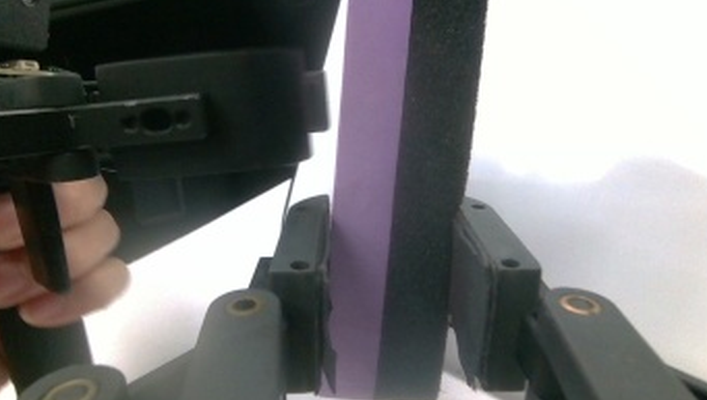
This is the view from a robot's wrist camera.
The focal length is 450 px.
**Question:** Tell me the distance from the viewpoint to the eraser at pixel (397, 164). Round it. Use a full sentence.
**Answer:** In this image, the depth of the eraser at pixel (397, 164) is roughly 0.09 m.

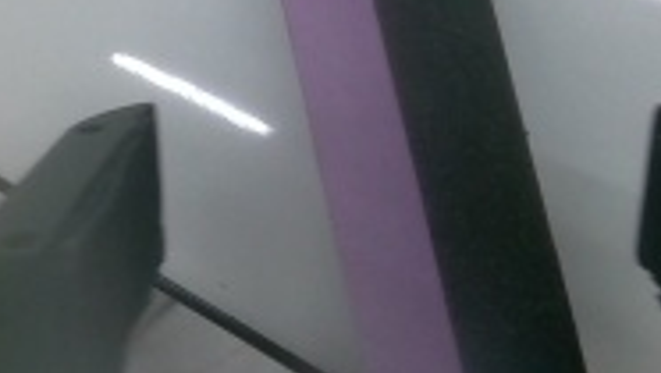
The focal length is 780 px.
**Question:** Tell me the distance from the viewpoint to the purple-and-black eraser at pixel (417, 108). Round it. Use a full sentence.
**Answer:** In this image, the depth of the purple-and-black eraser at pixel (417, 108) is roughly 0.10 m.

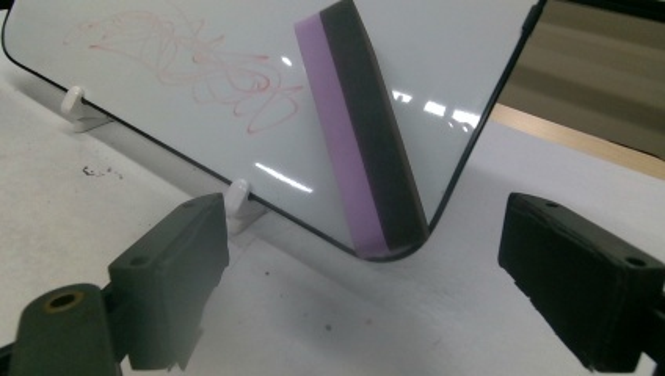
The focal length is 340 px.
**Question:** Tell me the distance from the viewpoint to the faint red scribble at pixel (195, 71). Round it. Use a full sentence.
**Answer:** In this image, the depth of the faint red scribble at pixel (195, 71) is roughly 0.23 m.

